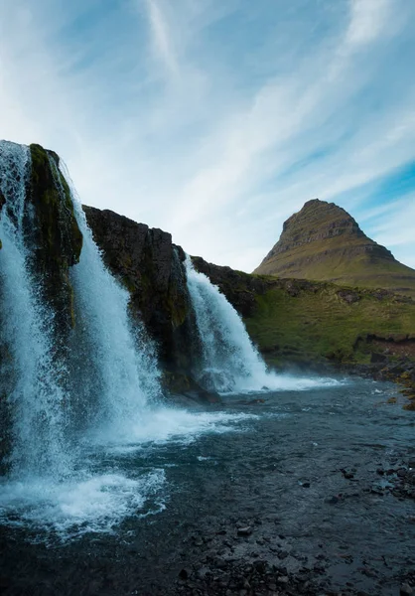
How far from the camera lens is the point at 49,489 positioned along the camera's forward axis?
1366 cm

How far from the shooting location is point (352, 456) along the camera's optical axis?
1630 cm

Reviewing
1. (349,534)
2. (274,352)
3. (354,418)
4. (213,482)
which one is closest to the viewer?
(349,534)

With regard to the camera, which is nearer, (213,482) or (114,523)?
(114,523)

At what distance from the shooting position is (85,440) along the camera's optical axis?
20750 mm

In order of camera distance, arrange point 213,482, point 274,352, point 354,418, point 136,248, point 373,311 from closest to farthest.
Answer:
point 213,482 < point 354,418 < point 136,248 < point 274,352 < point 373,311

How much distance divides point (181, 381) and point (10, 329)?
19605mm

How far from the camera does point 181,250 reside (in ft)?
160

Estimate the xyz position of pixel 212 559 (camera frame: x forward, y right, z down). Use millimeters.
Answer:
(9016, 131, 6269)

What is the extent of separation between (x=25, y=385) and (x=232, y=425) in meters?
12.3

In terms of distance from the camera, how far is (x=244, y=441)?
19.3 m

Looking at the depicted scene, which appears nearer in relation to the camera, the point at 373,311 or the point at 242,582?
the point at 242,582

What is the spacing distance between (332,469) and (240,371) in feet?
105

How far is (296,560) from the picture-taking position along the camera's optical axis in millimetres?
8859

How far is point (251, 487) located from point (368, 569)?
543 cm

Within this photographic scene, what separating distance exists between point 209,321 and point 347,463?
33396 millimetres

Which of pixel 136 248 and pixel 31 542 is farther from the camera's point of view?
pixel 136 248

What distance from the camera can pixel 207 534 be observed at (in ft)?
33.6

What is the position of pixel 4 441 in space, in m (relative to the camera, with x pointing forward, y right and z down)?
(14.88, -8.03, 5.67)

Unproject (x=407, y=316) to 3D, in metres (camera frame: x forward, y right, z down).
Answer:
(68.44, 36.39, 3.34)

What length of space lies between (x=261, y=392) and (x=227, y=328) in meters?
12.6

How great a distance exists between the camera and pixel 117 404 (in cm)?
2453

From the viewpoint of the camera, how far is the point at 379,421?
2303 centimetres
